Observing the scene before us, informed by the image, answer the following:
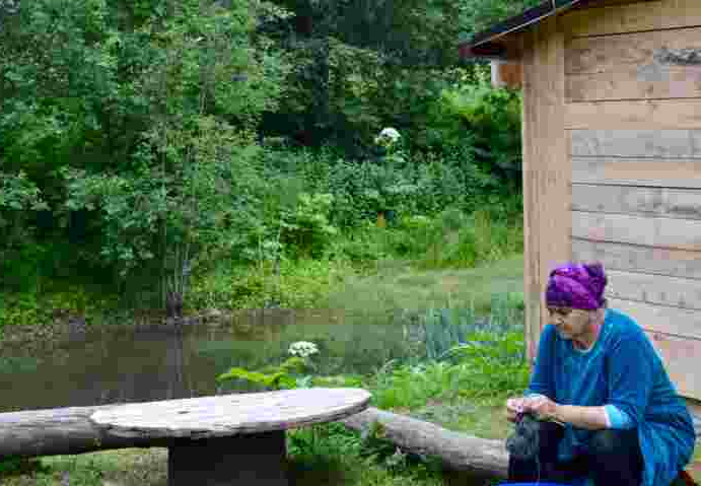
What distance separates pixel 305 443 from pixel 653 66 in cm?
321

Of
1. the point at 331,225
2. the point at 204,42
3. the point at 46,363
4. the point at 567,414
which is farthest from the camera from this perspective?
the point at 331,225

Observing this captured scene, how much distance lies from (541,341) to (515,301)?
10689mm

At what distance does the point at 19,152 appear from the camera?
57.0 feet

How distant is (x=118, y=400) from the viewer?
39.9 ft

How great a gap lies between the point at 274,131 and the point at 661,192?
55.8 ft

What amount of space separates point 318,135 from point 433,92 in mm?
2669

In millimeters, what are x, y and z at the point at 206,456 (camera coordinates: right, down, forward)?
(-748, 1106, 6109)

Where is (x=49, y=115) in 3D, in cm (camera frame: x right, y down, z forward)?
(-426, -181, 1672)

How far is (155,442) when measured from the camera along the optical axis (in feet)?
20.5

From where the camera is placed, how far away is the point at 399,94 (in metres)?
24.6

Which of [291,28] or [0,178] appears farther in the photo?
[291,28]

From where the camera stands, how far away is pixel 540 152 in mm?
8385

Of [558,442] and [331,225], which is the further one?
[331,225]

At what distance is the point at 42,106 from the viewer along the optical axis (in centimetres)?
1666

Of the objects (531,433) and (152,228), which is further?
(152,228)

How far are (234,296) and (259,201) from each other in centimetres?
155

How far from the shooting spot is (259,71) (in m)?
18.0

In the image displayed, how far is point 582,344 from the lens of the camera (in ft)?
16.4

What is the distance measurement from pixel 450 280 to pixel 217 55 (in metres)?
5.38

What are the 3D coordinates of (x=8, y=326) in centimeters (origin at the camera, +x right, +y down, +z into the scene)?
(-476, 116, 1640)

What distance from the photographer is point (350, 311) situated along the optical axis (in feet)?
57.3

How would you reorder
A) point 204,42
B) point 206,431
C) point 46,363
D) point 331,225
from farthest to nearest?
point 331,225 > point 204,42 > point 46,363 > point 206,431
